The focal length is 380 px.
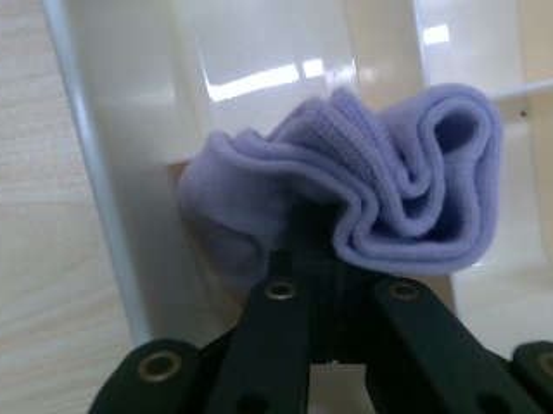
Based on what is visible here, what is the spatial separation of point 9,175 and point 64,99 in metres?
0.03

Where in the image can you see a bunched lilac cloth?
(368,197)

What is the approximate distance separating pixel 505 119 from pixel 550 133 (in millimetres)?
14

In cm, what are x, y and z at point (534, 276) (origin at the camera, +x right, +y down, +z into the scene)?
(8.9, 2.4, 12.7)

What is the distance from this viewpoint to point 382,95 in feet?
0.41

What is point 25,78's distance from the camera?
119mm

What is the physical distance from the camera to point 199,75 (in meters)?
0.12

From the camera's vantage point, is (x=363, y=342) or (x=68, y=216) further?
(x=68, y=216)

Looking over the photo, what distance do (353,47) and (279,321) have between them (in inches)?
3.75

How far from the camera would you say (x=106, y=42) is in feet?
0.34

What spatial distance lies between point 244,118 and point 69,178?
6.0 centimetres

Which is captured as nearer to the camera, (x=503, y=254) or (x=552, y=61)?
(x=552, y=61)

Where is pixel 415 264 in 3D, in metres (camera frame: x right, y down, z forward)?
(0.029, 0.012, 0.079)

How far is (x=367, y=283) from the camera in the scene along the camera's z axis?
7.9 cm

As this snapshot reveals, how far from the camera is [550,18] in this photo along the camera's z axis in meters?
0.11

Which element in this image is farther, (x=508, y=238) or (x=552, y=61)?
(x=508, y=238)

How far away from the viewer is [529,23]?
118mm

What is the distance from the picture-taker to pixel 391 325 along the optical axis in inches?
2.52
